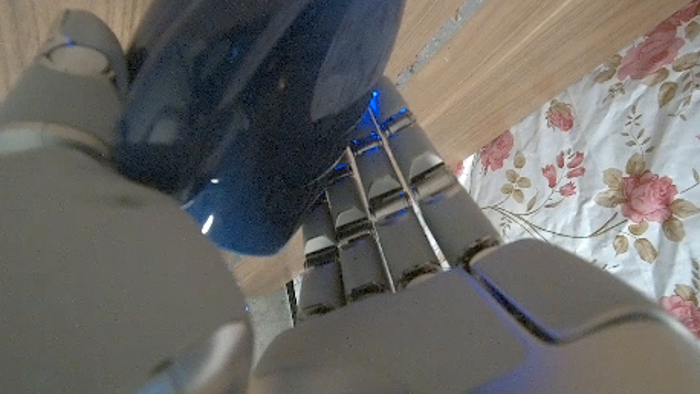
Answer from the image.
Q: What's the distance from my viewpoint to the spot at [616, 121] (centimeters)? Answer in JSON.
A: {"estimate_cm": 42.2}
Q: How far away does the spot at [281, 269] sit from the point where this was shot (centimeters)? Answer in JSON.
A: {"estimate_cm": 88.4}
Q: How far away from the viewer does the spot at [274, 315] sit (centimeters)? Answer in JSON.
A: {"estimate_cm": 107.2}
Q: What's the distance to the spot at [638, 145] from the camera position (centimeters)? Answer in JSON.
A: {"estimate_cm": 40.0}
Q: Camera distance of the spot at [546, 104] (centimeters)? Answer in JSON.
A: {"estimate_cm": 49.7}
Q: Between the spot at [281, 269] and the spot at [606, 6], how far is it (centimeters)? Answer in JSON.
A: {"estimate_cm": 77.3}
